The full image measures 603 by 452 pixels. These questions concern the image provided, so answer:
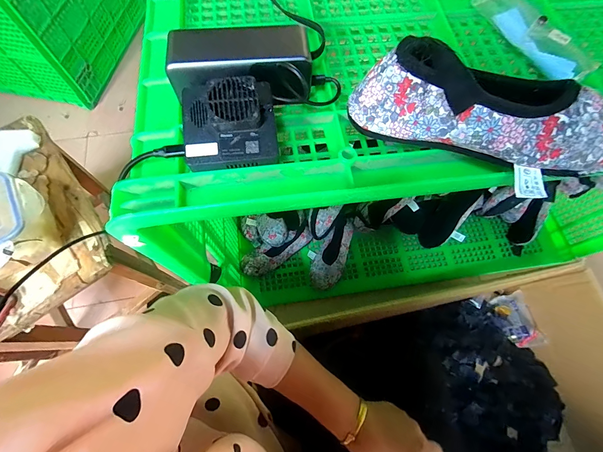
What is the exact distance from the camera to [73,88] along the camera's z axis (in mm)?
1017

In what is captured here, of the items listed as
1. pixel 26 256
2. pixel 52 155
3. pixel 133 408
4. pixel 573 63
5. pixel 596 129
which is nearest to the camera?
pixel 133 408

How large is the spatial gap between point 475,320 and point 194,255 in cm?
79.4

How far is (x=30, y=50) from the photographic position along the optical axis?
0.885 metres

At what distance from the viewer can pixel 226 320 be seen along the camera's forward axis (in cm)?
29.8

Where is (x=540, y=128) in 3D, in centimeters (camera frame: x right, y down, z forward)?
(18.5, -7.5, 22.9)

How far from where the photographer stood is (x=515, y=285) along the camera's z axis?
814mm

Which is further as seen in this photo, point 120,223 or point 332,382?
point 332,382

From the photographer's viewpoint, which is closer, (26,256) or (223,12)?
(223,12)

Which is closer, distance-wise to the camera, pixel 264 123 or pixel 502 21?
pixel 264 123

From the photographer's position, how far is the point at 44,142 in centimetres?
51.3

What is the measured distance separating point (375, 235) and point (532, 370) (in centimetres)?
54.0

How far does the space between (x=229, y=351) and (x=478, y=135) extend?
296 mm

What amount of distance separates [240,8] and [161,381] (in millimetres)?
413

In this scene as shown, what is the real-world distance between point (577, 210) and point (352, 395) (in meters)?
0.970

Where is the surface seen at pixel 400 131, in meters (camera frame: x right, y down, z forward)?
(0.087, -0.083, 0.259)

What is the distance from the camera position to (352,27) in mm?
365

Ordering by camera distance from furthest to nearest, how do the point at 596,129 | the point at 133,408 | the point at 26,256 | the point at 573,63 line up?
the point at 26,256 > the point at 573,63 > the point at 596,129 > the point at 133,408

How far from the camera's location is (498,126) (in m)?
0.235

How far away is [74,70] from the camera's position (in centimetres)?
98.1

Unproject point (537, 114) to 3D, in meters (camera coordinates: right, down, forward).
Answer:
(0.179, -0.085, 0.225)

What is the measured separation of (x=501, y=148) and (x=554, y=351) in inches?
36.31

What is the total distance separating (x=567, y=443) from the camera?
0.774 metres
